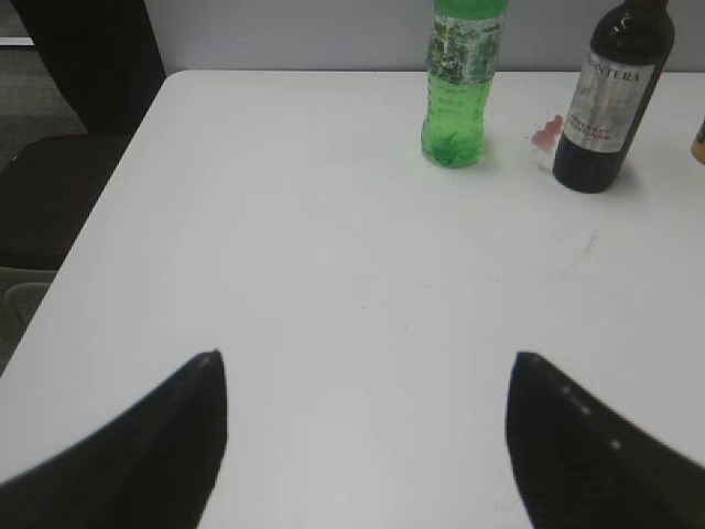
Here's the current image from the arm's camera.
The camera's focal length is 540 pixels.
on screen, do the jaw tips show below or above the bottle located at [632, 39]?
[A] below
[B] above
A
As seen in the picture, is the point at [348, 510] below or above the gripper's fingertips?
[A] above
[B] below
B
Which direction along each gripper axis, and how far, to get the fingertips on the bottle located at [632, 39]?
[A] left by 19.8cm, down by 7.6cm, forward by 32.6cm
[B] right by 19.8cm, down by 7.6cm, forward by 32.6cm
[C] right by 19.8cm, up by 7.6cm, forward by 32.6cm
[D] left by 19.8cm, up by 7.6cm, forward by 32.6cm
C
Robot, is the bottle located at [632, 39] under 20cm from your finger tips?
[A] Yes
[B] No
B
